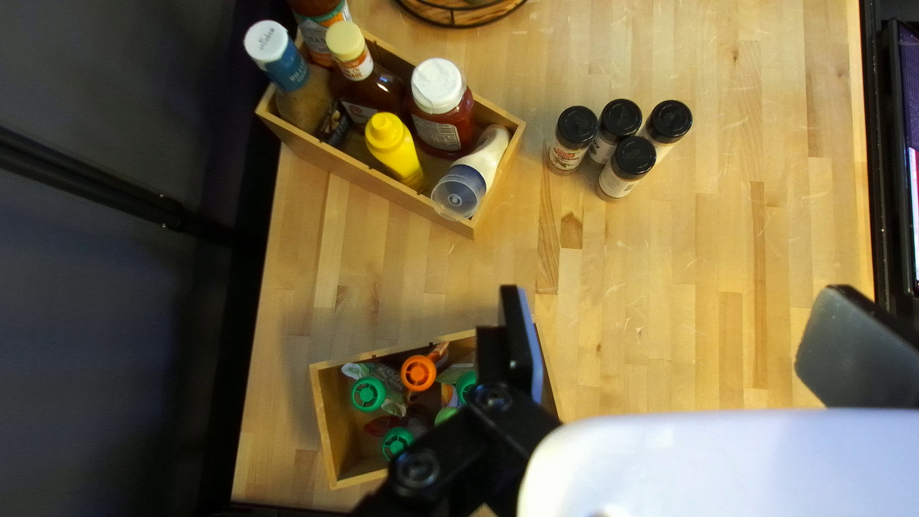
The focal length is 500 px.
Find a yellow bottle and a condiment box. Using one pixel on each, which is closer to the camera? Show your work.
Yellow bottle: pixel (387, 135), depth ≈ 51.6 cm
Condiment box: pixel (349, 162), depth ≈ 57.2 cm
Compare the depths: 51.6 < 57.2
Closer to the camera: yellow bottle
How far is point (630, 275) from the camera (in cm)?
63.1
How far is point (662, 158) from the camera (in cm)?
65.1
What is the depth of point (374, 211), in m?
0.663
